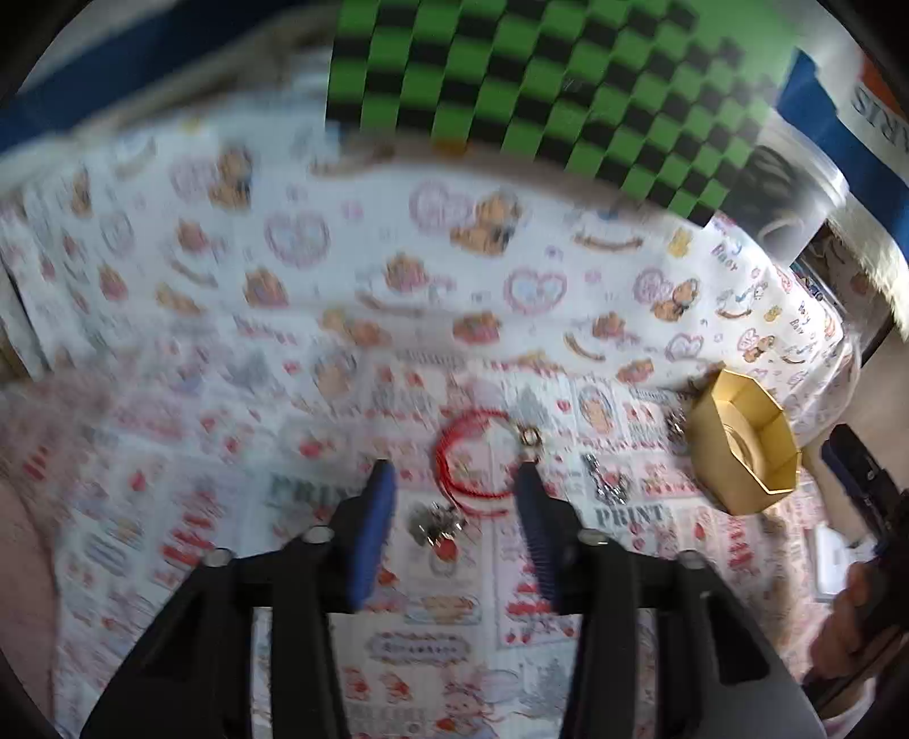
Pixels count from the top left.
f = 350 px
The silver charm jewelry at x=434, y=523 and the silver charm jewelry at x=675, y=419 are 0.209 m apart.
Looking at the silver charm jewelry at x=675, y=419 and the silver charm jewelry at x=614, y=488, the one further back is the silver charm jewelry at x=675, y=419.
